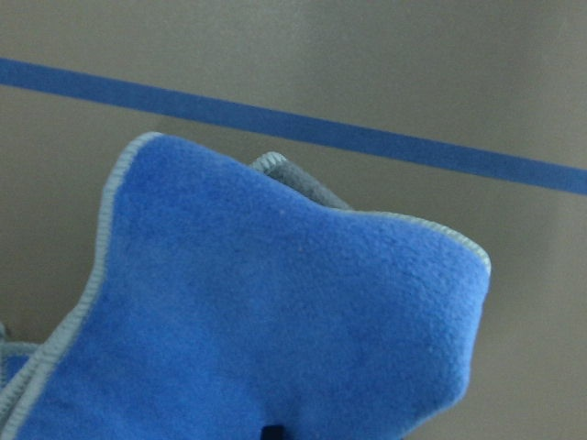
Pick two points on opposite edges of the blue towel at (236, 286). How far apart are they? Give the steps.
Physical size ≈ 14.5 cm
Endpoints: (86, 286), (488, 286)
Size in pixels = 488 - 86 = 402 px
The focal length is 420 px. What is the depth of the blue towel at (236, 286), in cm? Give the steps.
Depth = focal length * physical size / size in pixels = 420 * 14.5 / 402 = 15.1 cm
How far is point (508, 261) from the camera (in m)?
0.184
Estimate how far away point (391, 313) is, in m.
0.135
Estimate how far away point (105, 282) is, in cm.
15.6
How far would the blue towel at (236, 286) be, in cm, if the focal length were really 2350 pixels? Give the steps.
Depth = focal length * physical size / size in pixels = 2350 * 14.5 / 402 = 84.8 cm
